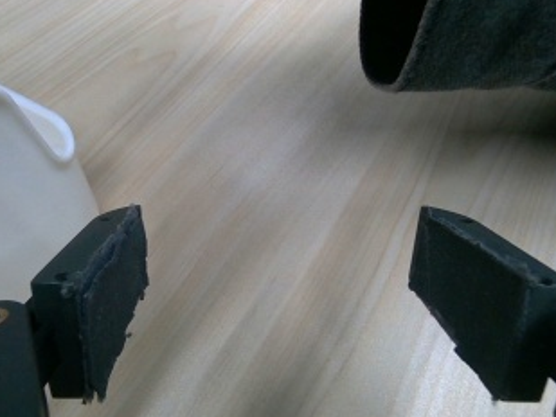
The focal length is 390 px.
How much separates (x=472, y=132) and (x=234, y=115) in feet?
0.392

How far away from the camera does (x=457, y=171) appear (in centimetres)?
18.9

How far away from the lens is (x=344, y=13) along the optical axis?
9.88 inches

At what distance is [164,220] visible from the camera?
168 mm

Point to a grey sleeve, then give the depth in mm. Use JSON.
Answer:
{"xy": [493, 36], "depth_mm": 141}

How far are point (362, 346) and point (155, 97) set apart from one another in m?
0.158

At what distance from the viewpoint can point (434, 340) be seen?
148mm

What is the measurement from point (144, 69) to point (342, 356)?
7.17 inches

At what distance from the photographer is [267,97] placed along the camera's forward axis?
0.685 feet

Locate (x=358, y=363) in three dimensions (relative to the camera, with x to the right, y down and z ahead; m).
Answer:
(0.029, 0.056, 0.142)

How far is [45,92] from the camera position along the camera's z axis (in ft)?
0.671

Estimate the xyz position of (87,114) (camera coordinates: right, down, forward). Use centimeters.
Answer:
(-10.1, -5.0, 19.8)

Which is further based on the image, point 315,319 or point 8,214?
point 315,319

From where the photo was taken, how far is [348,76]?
8.66 inches

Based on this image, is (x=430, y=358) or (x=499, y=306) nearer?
(x=499, y=306)

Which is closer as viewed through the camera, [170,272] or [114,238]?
[114,238]

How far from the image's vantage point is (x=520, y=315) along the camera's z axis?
0.070m

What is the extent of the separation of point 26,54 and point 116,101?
0.074 m
